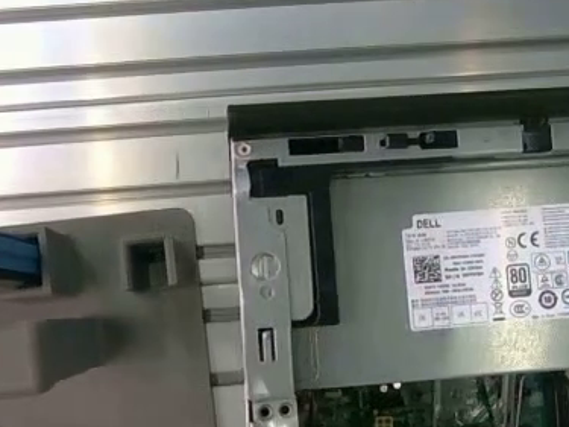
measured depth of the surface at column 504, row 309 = 22.3 cm.
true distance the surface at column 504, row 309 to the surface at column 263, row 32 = 25.2 cm.
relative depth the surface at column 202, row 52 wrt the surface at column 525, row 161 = 16.7 cm.
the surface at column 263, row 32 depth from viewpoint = 40.2 cm.
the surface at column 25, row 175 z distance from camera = 37.6 cm.
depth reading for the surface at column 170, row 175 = 38.3 cm.
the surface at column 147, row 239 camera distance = 33.2 cm.
